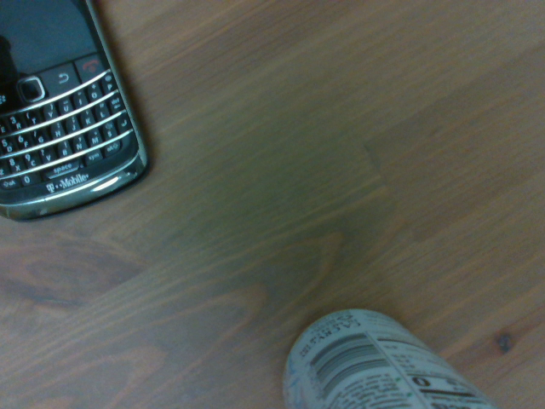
the black keypad phone @ (60, 111) range from camera (cm): 18.7
point (383, 314) distance from viewpoint (cm): 20.9
d(the black keypad phone @ (60, 111), point (124, 170)) (cm): 3.0
depth to point (246, 267) (cm): 20.6
distance camera to point (456, 236) (cm): 21.3
point (191, 141) camera range (cm): 20.4
point (456, 236) ↔ point (500, 321) distance (cm): 4.0
